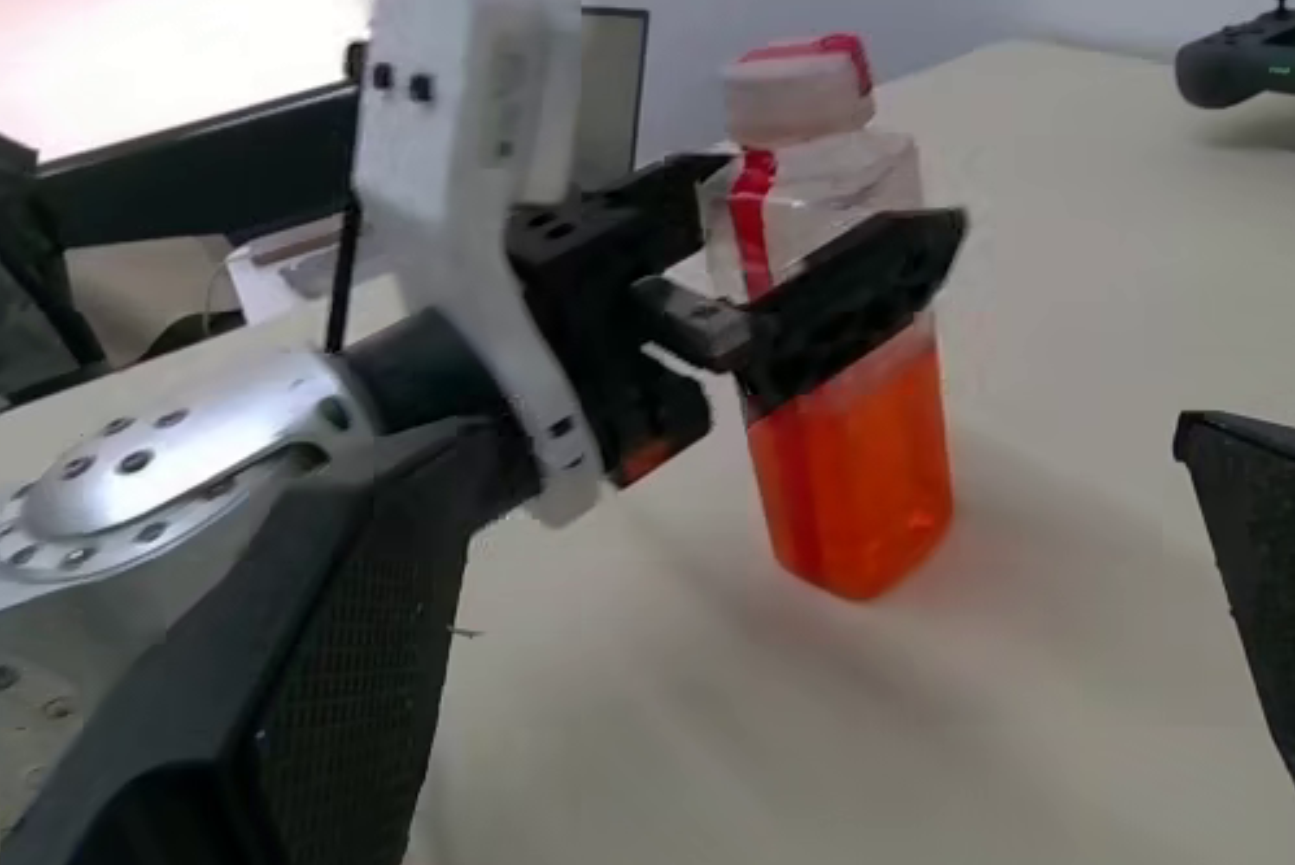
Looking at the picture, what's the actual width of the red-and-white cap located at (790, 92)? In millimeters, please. About 38 millimeters
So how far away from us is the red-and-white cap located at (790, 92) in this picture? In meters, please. About 0.261 meters
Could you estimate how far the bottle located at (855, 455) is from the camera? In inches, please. About 11.4 inches
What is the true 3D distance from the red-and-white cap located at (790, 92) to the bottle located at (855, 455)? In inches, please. About 4.0 inches
